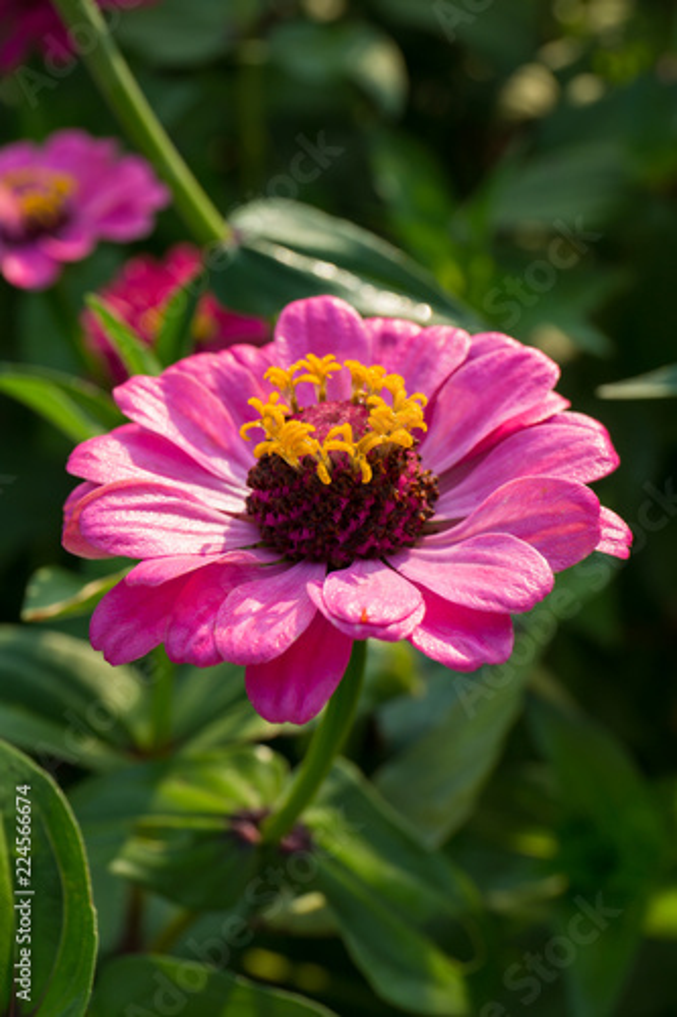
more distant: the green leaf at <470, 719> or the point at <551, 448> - The green leaf at <470, 719>.
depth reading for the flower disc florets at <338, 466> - 23.3 centimetres.
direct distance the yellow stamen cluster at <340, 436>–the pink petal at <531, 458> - 2.6 centimetres.
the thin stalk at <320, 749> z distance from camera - 23.0 centimetres.
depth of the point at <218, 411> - 23.8 centimetres.
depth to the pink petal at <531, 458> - 22.3 centimetres.
